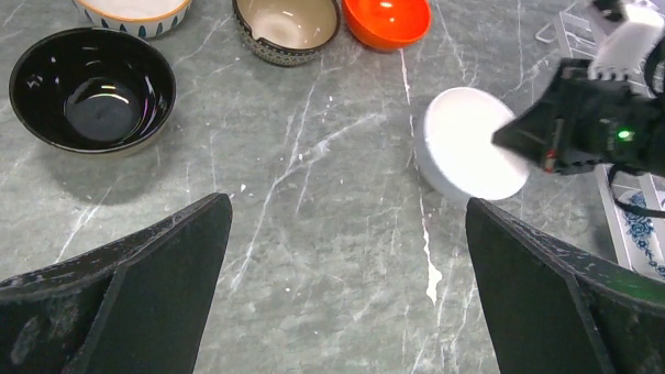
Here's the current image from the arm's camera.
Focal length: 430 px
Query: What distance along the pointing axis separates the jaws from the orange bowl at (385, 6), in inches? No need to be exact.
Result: 16 in
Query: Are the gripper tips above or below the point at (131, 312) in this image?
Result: above
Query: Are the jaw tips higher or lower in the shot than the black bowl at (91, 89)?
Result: lower
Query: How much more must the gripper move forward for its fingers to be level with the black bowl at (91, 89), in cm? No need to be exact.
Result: 19 cm
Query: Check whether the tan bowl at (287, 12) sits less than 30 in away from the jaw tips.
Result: yes
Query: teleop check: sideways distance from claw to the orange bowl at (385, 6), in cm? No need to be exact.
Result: right: 4 cm
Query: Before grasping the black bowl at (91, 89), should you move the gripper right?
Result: no
